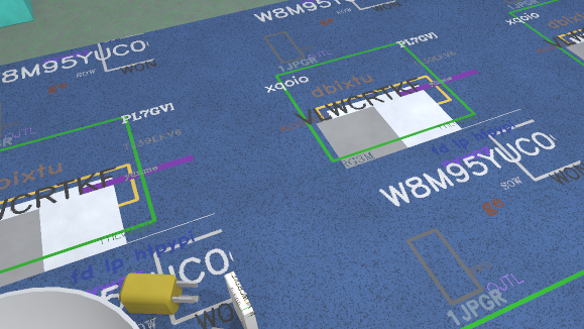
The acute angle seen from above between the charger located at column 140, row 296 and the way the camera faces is 84°.
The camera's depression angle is 47°.
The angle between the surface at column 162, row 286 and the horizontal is 1°.
